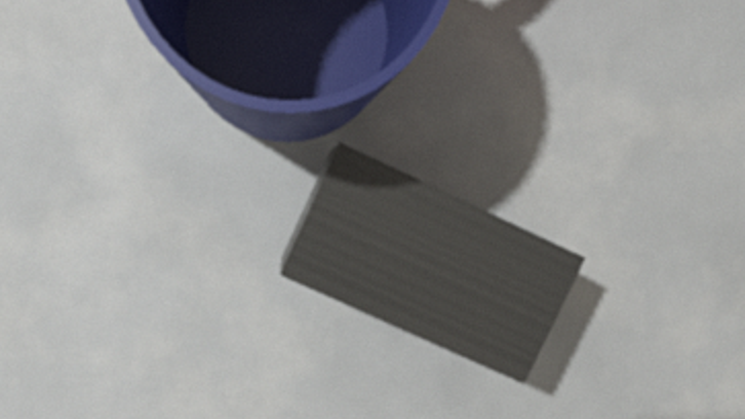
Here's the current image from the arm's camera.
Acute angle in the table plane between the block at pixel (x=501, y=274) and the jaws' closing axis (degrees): 24°
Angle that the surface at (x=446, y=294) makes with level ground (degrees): 0°
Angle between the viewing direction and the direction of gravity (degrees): 8°
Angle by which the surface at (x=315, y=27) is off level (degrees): 0°
